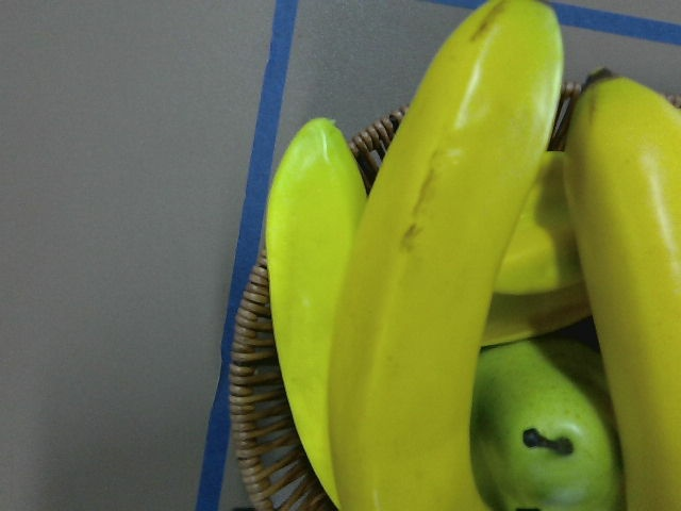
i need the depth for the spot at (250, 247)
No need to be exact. I'd estimate 9 inches.
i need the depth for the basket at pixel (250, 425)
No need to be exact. I'd estimate 7 inches.
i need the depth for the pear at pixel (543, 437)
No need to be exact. I'd estimate 5 inches.
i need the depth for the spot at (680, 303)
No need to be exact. I'd estimate 4 inches.
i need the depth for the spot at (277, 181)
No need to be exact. I'd estimate 6 inches.
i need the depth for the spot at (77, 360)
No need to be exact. I'd estimate 9 inches.
